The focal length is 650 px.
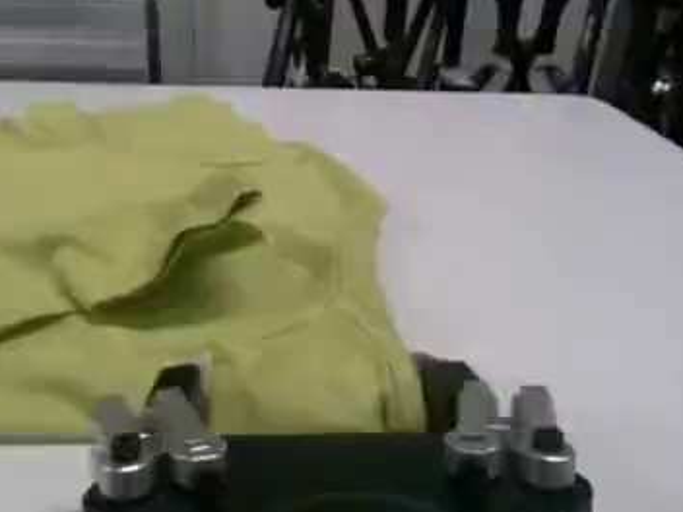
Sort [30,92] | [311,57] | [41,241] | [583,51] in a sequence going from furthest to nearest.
[583,51], [311,57], [30,92], [41,241]

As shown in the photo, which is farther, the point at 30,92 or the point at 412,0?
the point at 412,0

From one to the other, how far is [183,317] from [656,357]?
19.3 cm

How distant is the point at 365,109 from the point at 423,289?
10.77 inches

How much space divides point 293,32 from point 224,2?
447 millimetres

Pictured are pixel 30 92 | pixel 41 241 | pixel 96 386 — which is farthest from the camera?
pixel 30 92

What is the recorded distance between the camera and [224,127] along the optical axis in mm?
466

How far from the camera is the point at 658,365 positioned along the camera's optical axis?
264 millimetres

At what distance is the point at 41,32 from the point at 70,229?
918 millimetres

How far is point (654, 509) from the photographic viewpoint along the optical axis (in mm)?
201

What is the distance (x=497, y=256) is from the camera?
1.089 ft

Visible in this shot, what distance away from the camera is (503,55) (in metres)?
1.320

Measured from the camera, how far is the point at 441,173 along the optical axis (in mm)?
426

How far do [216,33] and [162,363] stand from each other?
138.6cm

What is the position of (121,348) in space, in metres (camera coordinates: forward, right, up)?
(0.232, -0.081, -0.034)

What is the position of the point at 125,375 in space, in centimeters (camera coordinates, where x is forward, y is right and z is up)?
(22.1, -7.6, -4.2)

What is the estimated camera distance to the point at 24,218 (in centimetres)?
32.6

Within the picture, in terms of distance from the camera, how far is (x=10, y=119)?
17.01 inches

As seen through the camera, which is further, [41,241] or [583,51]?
[583,51]

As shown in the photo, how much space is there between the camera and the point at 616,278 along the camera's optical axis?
12.72 inches

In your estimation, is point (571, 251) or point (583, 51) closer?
point (571, 251)

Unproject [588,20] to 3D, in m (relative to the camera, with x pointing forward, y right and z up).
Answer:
(1.161, 0.438, 0.420)

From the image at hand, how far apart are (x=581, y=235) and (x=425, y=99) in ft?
0.828
